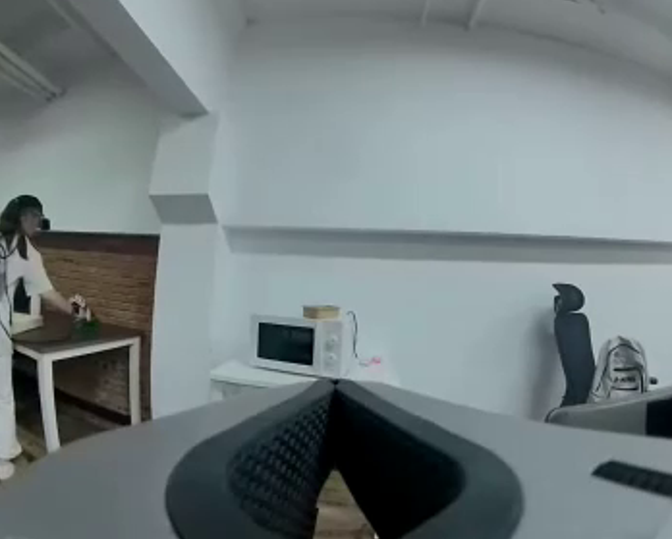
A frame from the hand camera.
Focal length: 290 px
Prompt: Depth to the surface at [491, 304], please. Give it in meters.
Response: I'd estimate 1.653 meters.

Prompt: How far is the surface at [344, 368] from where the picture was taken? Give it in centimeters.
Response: I'd estimate 125.1 centimeters.

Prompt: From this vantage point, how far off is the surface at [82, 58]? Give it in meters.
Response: Looks like 1.881 meters.

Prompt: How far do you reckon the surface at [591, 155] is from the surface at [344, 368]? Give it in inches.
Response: Straight line: 82.3 inches.

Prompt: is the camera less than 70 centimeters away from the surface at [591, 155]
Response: No.

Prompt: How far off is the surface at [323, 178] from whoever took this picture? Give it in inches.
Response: It's 64.0 inches away.

